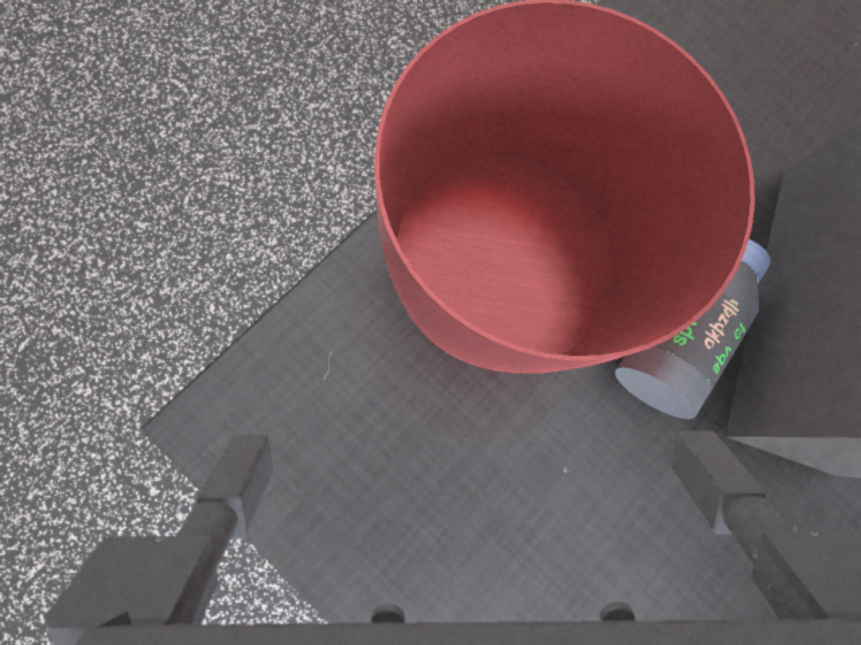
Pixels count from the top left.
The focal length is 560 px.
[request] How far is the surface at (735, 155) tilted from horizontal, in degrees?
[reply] 90
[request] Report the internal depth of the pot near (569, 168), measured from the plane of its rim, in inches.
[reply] 4
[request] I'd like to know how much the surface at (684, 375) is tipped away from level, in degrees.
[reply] 0
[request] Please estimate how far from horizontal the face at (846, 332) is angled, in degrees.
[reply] 90
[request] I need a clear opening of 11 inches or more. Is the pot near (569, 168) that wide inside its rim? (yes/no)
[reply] No
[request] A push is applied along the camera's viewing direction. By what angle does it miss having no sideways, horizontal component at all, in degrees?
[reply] 12
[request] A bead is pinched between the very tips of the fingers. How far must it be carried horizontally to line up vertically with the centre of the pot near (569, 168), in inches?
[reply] 4
